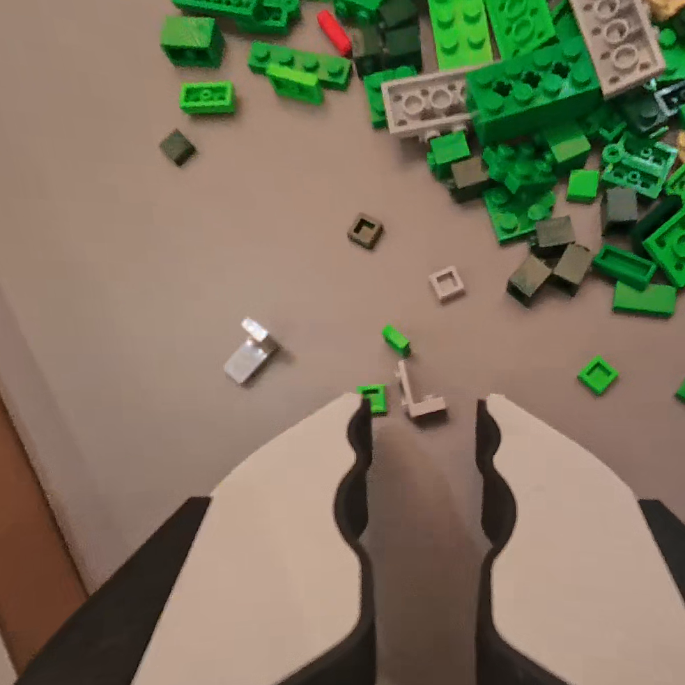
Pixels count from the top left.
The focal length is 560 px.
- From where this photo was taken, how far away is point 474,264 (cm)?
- 16.4 cm
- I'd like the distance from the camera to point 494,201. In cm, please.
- 16.4 cm
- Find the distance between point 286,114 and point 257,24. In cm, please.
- 2.8 cm
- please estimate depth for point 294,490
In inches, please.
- 3.7 in
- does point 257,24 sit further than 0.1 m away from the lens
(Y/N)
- Y
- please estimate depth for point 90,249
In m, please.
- 0.194 m
